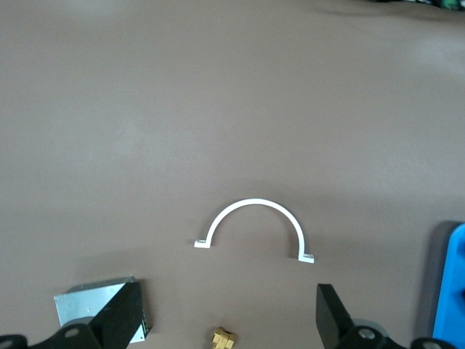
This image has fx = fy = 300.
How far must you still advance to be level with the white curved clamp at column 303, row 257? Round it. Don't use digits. thirty-two centimetres
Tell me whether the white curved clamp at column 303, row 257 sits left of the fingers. no
